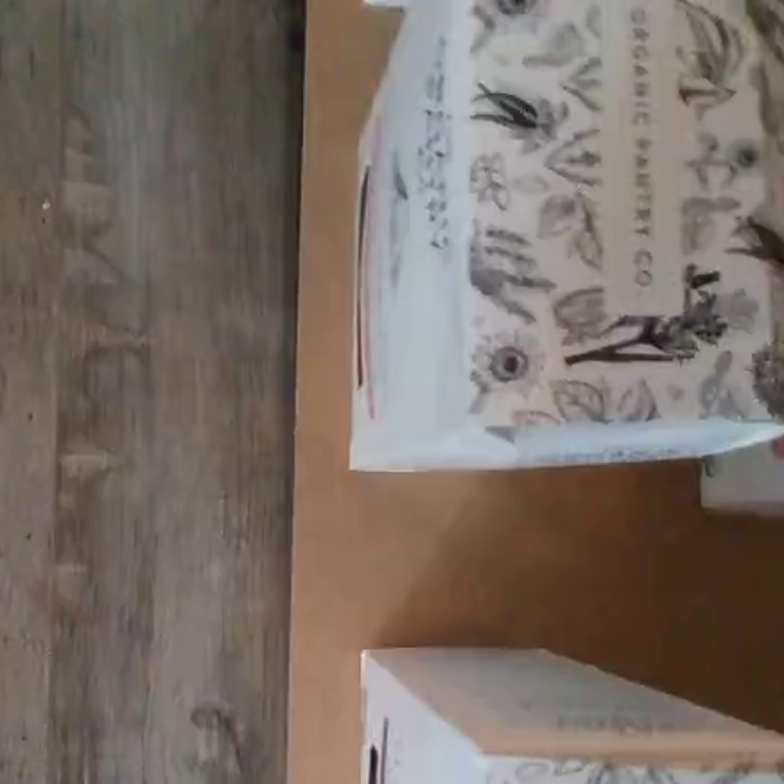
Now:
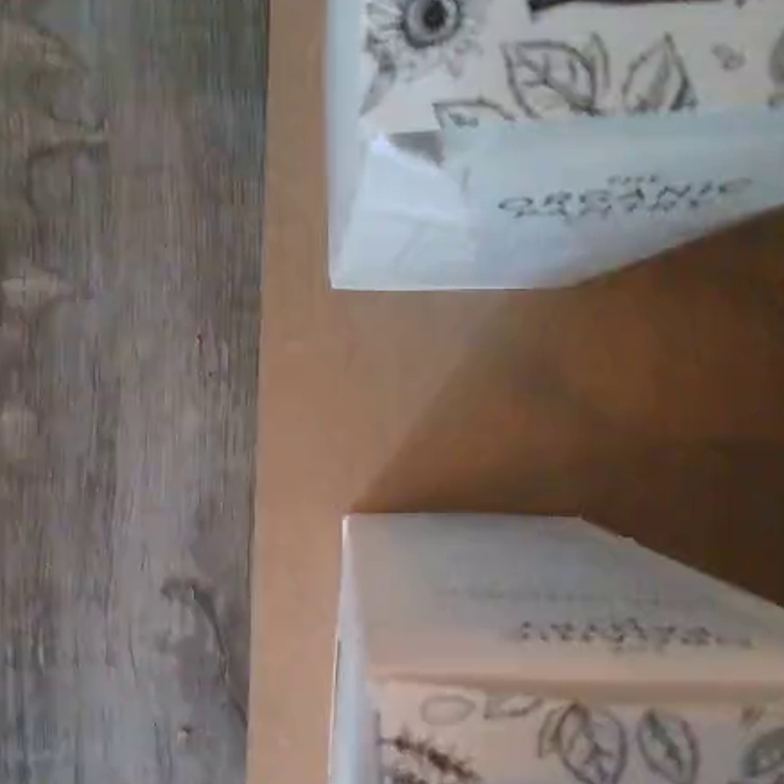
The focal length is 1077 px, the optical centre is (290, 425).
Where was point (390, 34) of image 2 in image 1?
[486, 373]
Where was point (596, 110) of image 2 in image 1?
[604, 420]
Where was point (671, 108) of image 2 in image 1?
[646, 419]
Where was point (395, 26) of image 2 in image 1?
[489, 368]
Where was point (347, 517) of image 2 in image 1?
[364, 651]
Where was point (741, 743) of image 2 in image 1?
out of view
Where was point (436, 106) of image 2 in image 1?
[514, 413]
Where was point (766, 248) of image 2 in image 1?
hidden
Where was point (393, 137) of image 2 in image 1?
[488, 428]
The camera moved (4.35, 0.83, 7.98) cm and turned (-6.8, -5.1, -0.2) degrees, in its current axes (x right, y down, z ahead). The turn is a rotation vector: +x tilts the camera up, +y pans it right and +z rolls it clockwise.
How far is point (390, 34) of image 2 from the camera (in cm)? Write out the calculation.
Match in image 1: (486, 373)
Lens distortion: small
Without the rotation = (486, 373) rotated by (6.8, 5.1, 0.2) degrees = (591, 242)
Disparity in y = 242 - 34 = 208 px
Pixels from centre = 242 - 425 = -183 px
Depth = (focal length * move down - pixels from centre * move ahead) / disparity = (1077 * 0.83 - (-183) * 7.98) / 208 = (893.91 - (-1460.34)) / 208 = 2354.25 / 208 = 11.3 cm
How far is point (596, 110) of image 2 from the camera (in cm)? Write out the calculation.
Match in image 1: (604, 420)
Lens distortion: small
Without the rotation = (604, 420) rotated by (6.8, 5.1, 0.2) degrees = (714, 291)
Disparity in y = 291 - 110 = 181 px
Pixels from centre = 291 - 425 = -134 px
Depth = (focal length * move down - pixels from centre * move ahead) / disparity = (1077 * 0.83 - (-134) * 7.98) / 181 = (893.91 - (-1069.32)) / 181 = 1963.23 / 181 = 10.8 cm
